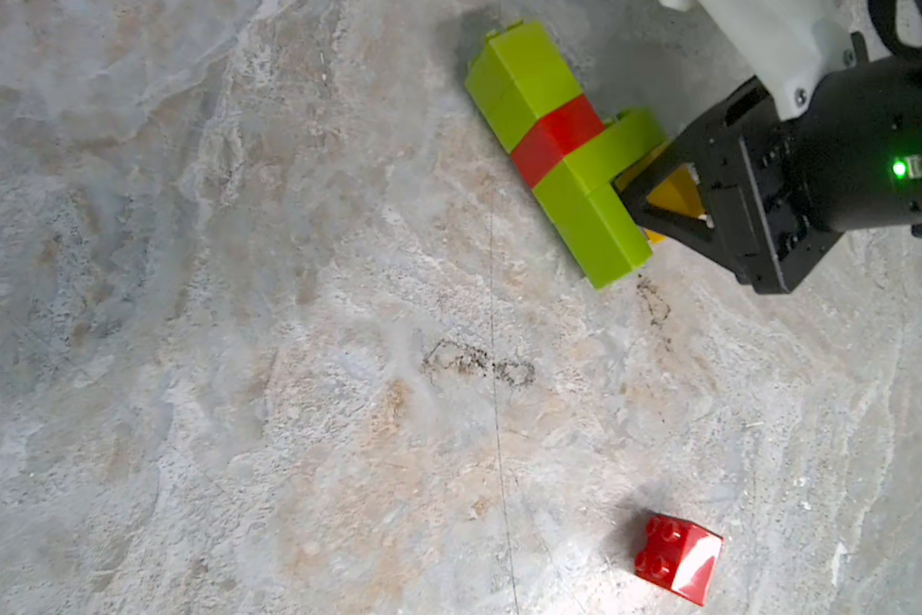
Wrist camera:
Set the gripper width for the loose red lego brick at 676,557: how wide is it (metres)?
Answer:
That'd be about 0.033 metres.
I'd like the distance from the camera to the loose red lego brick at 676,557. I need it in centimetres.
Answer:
The depth is 28.5 centimetres.
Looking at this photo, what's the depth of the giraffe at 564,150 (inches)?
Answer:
The camera is 11.3 inches from the giraffe at 564,150.
